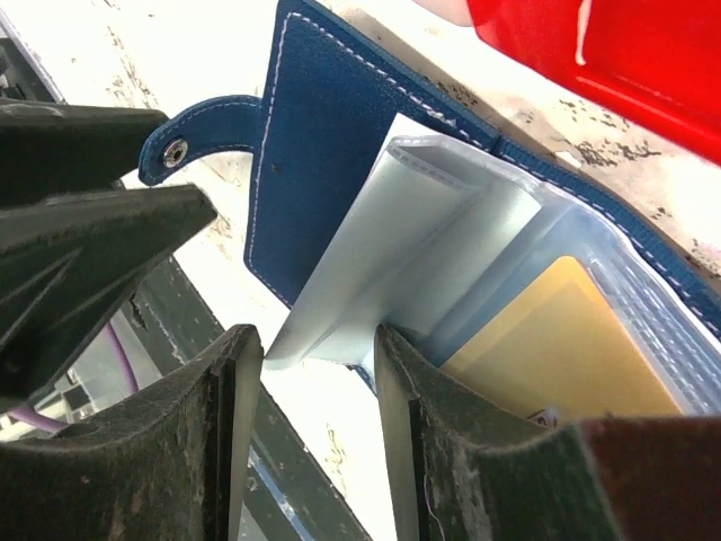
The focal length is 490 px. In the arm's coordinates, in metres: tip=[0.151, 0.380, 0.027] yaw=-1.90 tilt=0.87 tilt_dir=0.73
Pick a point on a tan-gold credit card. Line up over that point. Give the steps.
Tan-gold credit card: pixel (553, 360)
Spot straight below the gripper: (315, 334)
Offset right in the image ≈ 0.068 m
Offset up in the image ≈ 0.027 m, ignoring height (the point only appears below the landing spot because of the viewpoint)
Image right, in the arm's axes = (cos(yaw), sin(yaw)) = (cos(-1.90), sin(-1.90)) = (-0.323, -0.946)
Image up, in the arm's axes = (-sin(yaw), cos(yaw)) = (0.946, -0.323)
Move = offset right · image right + offset up · image up = 0.068 · (-0.323, -0.946) + 0.027 · (0.946, -0.323) = (0.004, -0.073) m
Target = tip + move = (0.151, 0.380) + (0.004, -0.073) = (0.155, 0.307) m
Length of the move = √(0.004² + (-0.073)²) = 0.073 m
Lined up already (within 0.02 m)? 0.073 ≥ 0.02, so no
